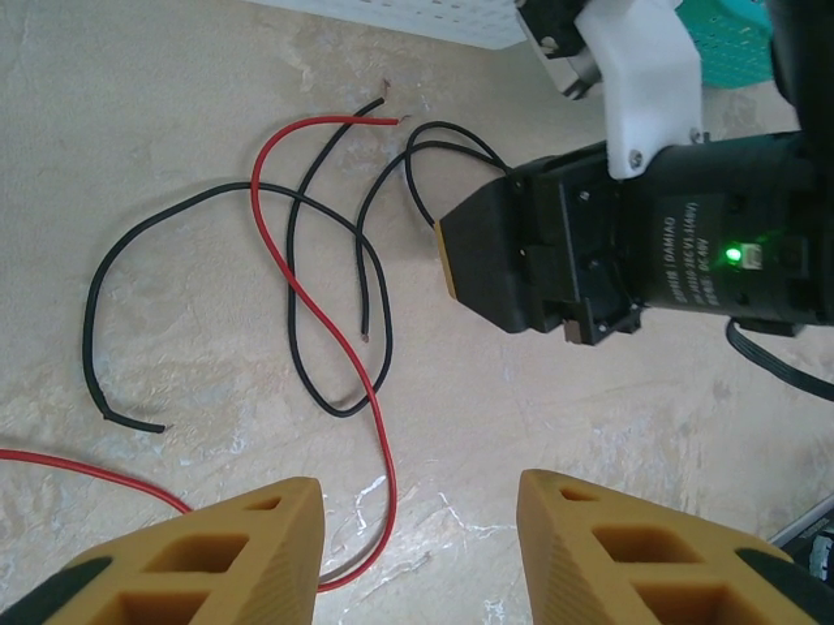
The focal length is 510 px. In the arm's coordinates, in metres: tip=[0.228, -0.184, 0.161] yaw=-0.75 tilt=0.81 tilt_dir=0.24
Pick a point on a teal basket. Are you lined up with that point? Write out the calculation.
Teal basket: pixel (731, 31)
Spot straight below the gripper: (245, 445)
Error right in the picture: about 0.243 m
Error up in the picture: about 0.238 m
Picture right, in the arm's axes = (cos(yaw), sin(yaw)) = (cos(-0.75), sin(-0.75)) = (0.732, -0.682)
Picture up, in the arm's axes = (-sin(yaw), cos(yaw)) = (0.682, 0.732)
Move = error right * picture right + error up * picture up = 0.243 * (0.732, -0.682) + 0.238 * (0.682, 0.732) = (0.340, 0.008) m
New position = tip + move = (0.228, -0.184) + (0.340, 0.008) = (0.568, -0.176) m
Length of the move = sqrt(0.340^2 + 0.008^2) = 0.340 m
Lined up (within 0.02 m)? 0.340 >= 0.02, so no
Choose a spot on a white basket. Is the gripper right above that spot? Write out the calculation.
White basket: pixel (473, 22)
Spot straight below the gripper: (245, 445)
Error right in the picture: about 0.096 m
Error up in the picture: about 0.222 m
Picture right, in the arm's axes = (cos(yaw), sin(yaw)) = (cos(-0.75), sin(-0.75)) = (0.732, -0.682)
Picture up, in the arm's axes = (-sin(yaw), cos(yaw)) = (0.682, 0.732)
Move = error right * picture right + error up * picture up = 0.096 * (0.732, -0.682) + 0.222 * (0.682, 0.732) = (0.222, 0.097) m
New position = tip + move = (0.228, -0.184) + (0.222, 0.097) = (0.450, -0.087) m
Length of the move = sqrt(0.222^2 + 0.097^2) = 0.242 m
Lined up (within 0.02 m)? 0.242 >= 0.02, so no
